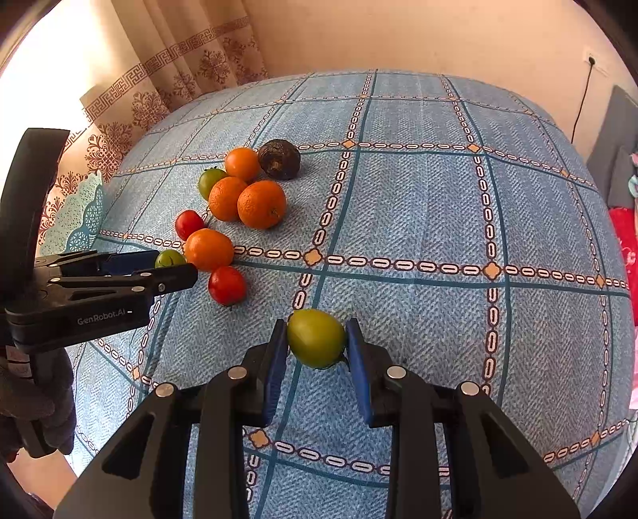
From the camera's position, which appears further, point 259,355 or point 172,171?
point 172,171

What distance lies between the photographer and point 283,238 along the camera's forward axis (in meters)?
0.189

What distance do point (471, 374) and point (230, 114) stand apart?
1.425 feet

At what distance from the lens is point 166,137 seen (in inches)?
13.77

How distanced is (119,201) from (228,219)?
0.892ft

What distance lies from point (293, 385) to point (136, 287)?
10.5 centimetres

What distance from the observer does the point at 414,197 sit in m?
0.179

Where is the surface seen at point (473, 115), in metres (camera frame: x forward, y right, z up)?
(0.211, 0.189, 0.178)

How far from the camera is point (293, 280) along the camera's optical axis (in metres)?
0.169

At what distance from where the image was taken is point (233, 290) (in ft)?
0.519

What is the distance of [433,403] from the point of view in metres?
0.061

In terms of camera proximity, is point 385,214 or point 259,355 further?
point 385,214

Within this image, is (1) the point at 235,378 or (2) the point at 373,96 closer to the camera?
(1) the point at 235,378

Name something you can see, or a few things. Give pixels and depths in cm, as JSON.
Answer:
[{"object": "smooth yellow-green tomato", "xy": [316, 339], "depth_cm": 10.4}]

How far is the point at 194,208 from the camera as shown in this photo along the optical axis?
23.4 cm

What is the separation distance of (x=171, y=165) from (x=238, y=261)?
23.0 cm

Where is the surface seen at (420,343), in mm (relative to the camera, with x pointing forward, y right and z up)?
(128, 60, -47)

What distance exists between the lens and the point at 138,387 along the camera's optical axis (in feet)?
0.489
